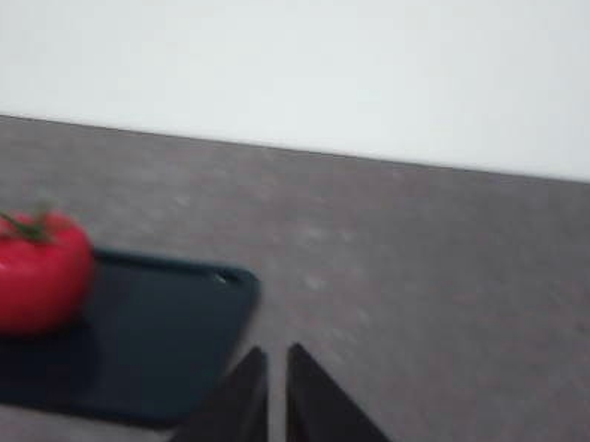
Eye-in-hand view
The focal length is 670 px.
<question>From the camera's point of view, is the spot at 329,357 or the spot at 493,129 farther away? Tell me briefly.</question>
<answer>The spot at 493,129, it's more distant.</answer>
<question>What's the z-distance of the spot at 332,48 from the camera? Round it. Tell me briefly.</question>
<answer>That's 70 cm.</answer>
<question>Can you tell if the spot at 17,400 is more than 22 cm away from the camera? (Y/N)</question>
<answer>Y.</answer>
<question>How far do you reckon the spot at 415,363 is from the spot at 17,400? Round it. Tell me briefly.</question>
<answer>I'd say 24 cm.</answer>
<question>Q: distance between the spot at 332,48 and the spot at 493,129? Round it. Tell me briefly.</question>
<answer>Just about 19 cm.</answer>
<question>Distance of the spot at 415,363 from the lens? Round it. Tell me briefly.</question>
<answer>I'd say 43 cm.</answer>
